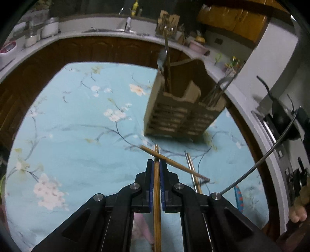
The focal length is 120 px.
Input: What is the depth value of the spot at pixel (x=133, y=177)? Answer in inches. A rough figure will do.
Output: around 8 in
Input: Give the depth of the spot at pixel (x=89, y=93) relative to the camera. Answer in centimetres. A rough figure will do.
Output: around 30 cm
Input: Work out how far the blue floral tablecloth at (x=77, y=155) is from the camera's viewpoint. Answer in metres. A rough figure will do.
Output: around 0.19 m
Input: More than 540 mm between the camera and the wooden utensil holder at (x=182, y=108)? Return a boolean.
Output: false
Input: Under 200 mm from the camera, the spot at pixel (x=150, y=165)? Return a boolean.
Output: true
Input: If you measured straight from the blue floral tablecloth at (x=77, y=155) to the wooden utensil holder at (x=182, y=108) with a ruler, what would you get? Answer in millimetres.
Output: around 221 mm
